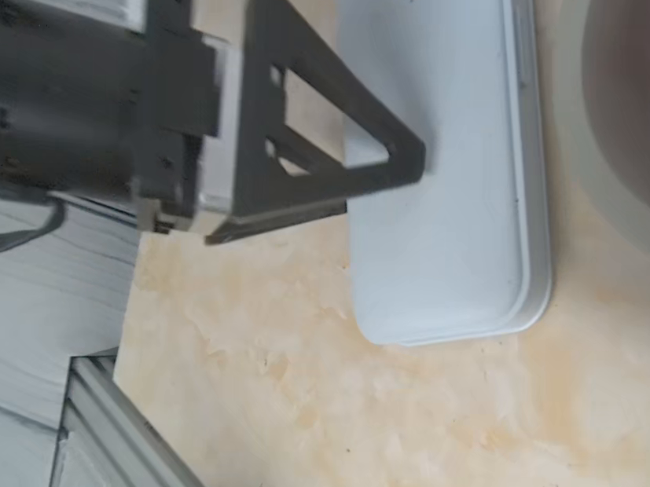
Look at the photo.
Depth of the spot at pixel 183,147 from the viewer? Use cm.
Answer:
19.5
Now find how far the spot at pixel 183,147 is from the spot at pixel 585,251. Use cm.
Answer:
15.2
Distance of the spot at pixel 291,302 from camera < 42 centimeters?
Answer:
Yes.
